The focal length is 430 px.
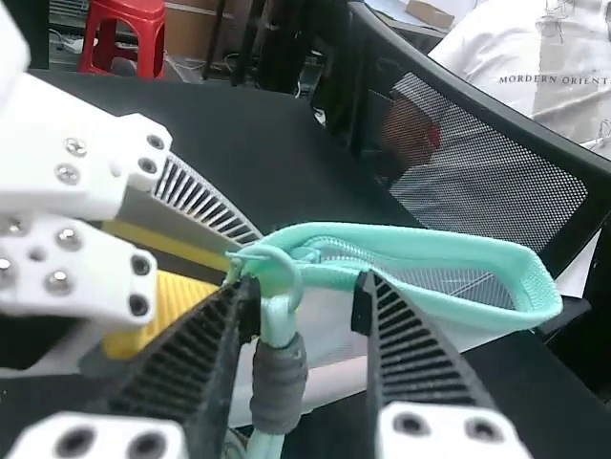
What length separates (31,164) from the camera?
9.7cm

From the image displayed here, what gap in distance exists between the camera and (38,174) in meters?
0.097

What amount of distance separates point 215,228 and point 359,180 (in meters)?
0.462

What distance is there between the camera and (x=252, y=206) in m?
0.479

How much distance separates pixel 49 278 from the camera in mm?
88

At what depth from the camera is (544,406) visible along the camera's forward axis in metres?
0.384

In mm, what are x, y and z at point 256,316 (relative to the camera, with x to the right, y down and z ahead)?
(-12, 26, 121)

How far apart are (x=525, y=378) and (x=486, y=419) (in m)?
0.386

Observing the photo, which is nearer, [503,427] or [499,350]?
[503,427]

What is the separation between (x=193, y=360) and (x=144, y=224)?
0.065 metres

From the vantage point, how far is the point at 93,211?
4.26 inches

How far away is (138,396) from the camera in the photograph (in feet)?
0.268

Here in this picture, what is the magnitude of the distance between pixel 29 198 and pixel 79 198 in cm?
1.2

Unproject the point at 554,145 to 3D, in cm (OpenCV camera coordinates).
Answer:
(30.4, -9.3, 52.2)

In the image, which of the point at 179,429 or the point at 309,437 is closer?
the point at 179,429

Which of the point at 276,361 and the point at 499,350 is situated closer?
the point at 276,361

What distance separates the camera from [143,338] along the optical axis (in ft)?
0.343
